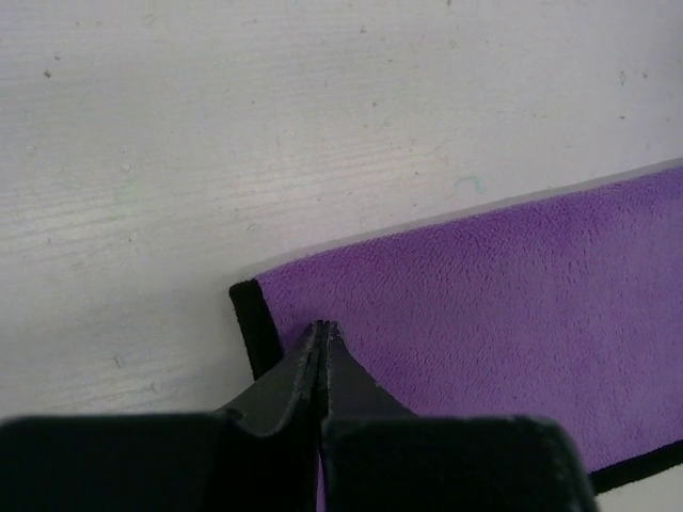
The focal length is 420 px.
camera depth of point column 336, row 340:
12.2cm.
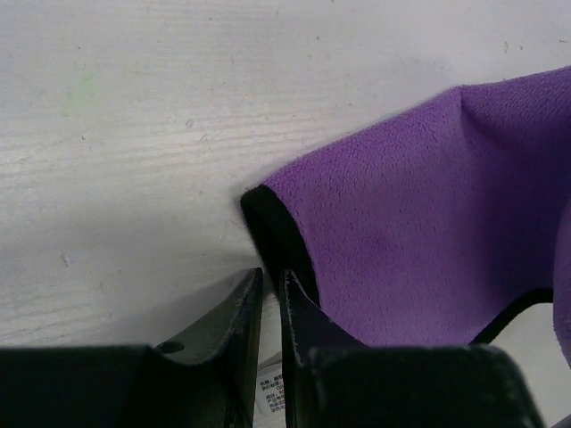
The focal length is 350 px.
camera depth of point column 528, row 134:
17.4cm.
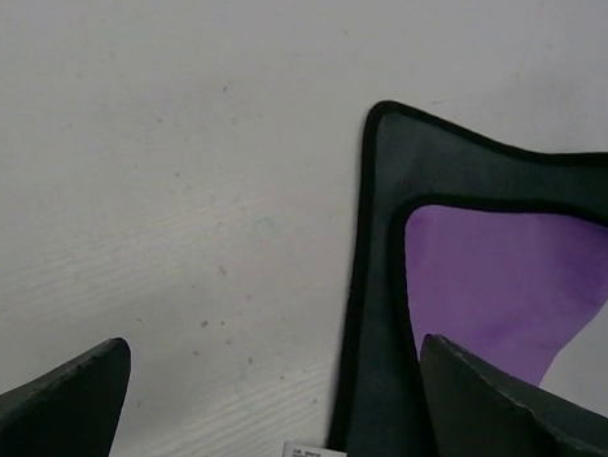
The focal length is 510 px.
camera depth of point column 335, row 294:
29.8cm.
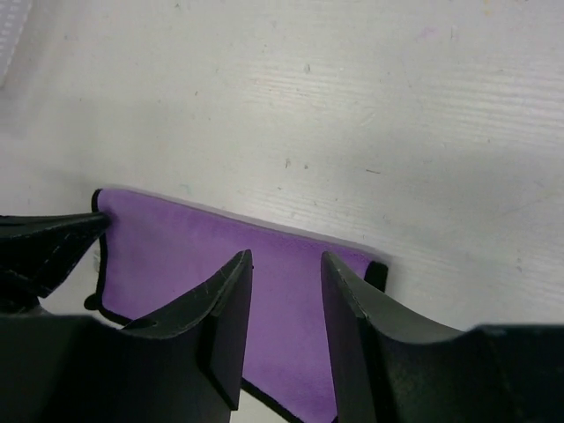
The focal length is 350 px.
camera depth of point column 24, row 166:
44.1cm.
